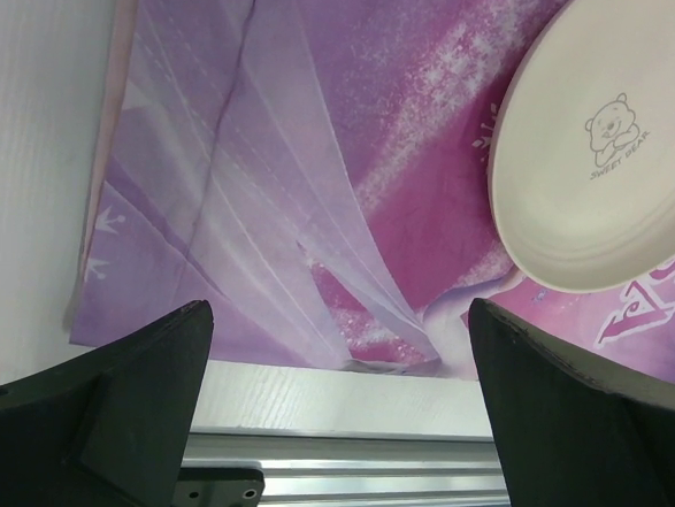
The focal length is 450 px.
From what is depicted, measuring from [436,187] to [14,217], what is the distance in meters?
0.213

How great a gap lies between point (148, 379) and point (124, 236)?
0.459ft

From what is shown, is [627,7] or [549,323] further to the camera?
[549,323]

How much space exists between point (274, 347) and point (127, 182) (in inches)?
5.12

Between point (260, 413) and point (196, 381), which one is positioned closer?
point (196, 381)

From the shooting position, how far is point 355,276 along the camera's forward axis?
27.2 centimetres

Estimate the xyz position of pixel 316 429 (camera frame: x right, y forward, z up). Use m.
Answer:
(-0.015, 0.332, -0.130)

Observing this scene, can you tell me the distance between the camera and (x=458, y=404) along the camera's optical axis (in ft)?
1.186

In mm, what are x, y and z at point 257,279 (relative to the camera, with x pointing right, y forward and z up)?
(-45, 254, -15)

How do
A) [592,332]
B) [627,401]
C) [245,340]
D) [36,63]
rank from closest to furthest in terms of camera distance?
[627,401] → [36,63] → [245,340] → [592,332]

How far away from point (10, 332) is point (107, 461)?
0.192 metres

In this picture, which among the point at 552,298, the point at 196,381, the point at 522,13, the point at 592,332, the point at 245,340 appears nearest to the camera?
the point at 196,381

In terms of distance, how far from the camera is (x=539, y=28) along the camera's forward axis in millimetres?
231

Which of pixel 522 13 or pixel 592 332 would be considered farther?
pixel 592 332

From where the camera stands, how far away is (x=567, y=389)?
8.4cm

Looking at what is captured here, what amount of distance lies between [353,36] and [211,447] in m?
0.275

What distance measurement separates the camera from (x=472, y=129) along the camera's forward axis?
0.246m

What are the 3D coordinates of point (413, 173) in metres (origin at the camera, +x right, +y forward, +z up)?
(0.042, 0.249, 0.045)

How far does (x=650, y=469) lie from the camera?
0.062 meters

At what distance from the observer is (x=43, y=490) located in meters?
0.068

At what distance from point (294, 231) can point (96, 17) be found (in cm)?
13.0

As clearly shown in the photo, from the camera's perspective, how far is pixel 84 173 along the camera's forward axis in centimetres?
20.4

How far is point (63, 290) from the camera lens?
226mm
